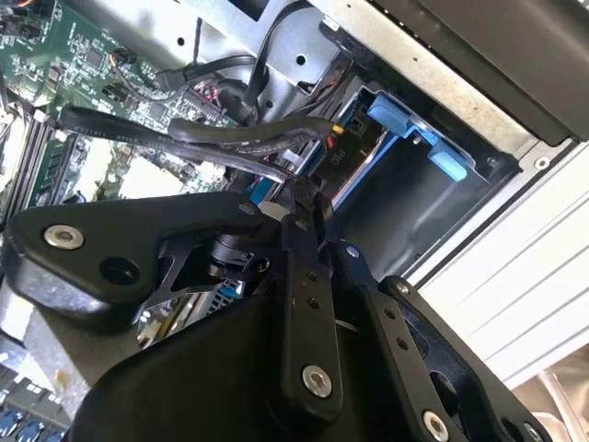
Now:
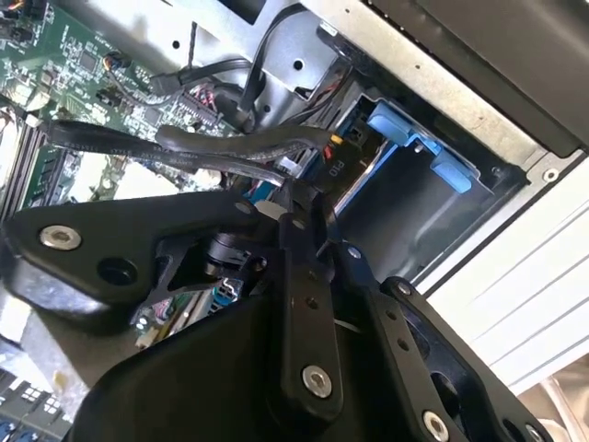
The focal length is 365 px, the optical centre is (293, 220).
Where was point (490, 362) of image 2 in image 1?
[488, 355]
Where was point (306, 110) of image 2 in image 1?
[308, 105]
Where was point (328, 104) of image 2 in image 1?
[329, 98]
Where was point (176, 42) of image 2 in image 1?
[181, 39]
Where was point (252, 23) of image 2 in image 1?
[257, 19]
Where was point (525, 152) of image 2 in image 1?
[518, 141]
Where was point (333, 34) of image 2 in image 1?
[335, 29]
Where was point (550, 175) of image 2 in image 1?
[542, 163]
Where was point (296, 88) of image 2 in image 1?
[299, 83]
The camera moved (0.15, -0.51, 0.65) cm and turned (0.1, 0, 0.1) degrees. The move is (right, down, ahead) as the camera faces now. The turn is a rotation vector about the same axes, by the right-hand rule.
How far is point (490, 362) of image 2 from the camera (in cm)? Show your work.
In image 1: (488, 355)
Lens distortion: small
With the camera's turn undone = (488, 355) rotated by (-0.1, 0, -0.1) degrees = (488, 355)
Parallax in y = 355 - 362 = -7 px, too small to triangulate
Depth by eye ~ 38.7 cm
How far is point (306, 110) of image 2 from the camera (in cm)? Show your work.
In image 1: (308, 105)
Lens distortion: small
With the camera's turn undone = (308, 105) rotated by (-0.1, 0, -0.1) degrees = (308, 106)
Parallax in y = 106 - 110 = -4 px, too small to triangulate
Depth by eye ~ 20.1 cm
